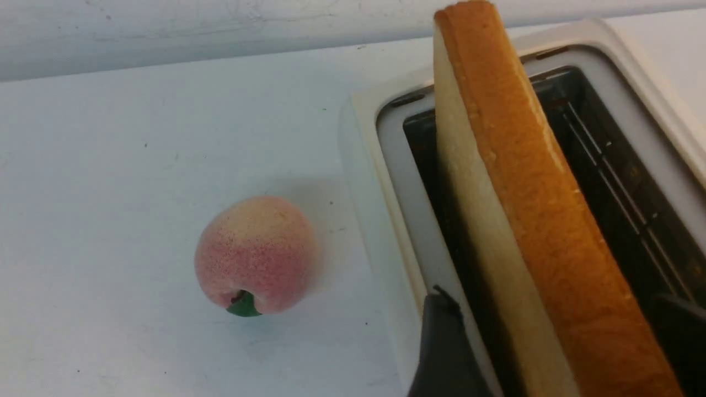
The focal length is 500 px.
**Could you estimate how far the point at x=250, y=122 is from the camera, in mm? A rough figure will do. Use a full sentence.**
The point at x=250, y=122 appears at a camera distance of 427 mm.

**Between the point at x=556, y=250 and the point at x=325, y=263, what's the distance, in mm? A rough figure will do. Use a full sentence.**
The distance separating the point at x=556, y=250 and the point at x=325, y=263 is roughly 254 mm.

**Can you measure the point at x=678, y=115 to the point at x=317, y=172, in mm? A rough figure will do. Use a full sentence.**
The vector from the point at x=678, y=115 to the point at x=317, y=172 has a length of 263 mm.

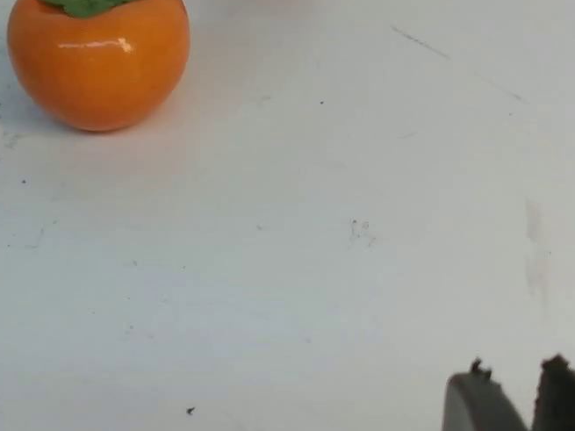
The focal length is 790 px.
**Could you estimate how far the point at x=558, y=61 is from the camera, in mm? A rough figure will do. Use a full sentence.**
The point at x=558, y=61 appears at a camera distance of 419 mm.

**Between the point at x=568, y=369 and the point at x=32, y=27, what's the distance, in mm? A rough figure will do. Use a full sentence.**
The distance separating the point at x=568, y=369 and the point at x=32, y=27 is roughly 247 mm.

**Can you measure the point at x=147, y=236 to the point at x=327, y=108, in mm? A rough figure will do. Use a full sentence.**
The vector from the point at x=147, y=236 to the point at x=327, y=108 has a length of 118 mm.

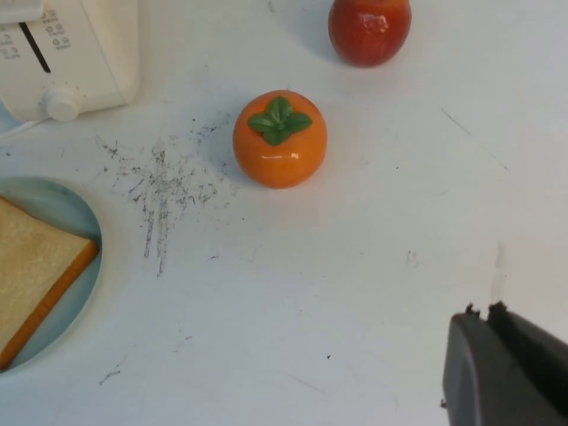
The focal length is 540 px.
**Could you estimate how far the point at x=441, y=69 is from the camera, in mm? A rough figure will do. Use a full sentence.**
The point at x=441, y=69 appears at a camera distance of 547 mm.

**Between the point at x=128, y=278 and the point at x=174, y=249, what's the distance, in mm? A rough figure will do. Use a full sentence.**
The distance separating the point at x=128, y=278 and the point at x=174, y=249 is roughly 45 mm.

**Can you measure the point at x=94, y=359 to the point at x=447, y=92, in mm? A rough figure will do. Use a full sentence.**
The vector from the point at x=94, y=359 to the point at x=447, y=92 has a length of 399 mm.

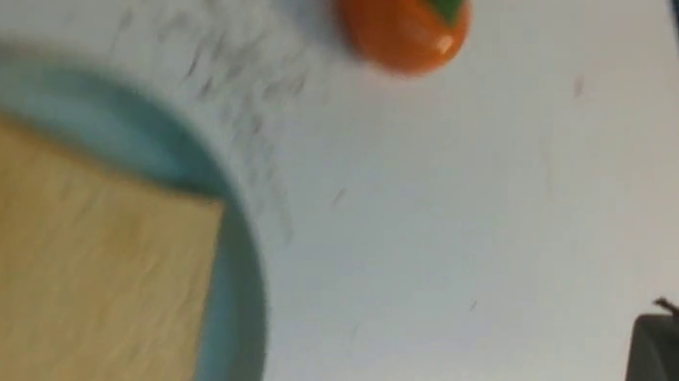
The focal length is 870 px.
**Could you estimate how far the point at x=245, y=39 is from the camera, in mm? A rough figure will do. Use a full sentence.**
The point at x=245, y=39 appears at a camera distance of 453 mm.

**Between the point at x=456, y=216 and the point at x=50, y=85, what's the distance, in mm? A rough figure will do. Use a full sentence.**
The distance separating the point at x=456, y=216 and the point at x=50, y=85 is roughly 285 mm.

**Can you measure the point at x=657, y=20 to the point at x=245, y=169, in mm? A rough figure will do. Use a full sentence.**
The vector from the point at x=657, y=20 to the point at x=245, y=169 has a length of 593 mm.

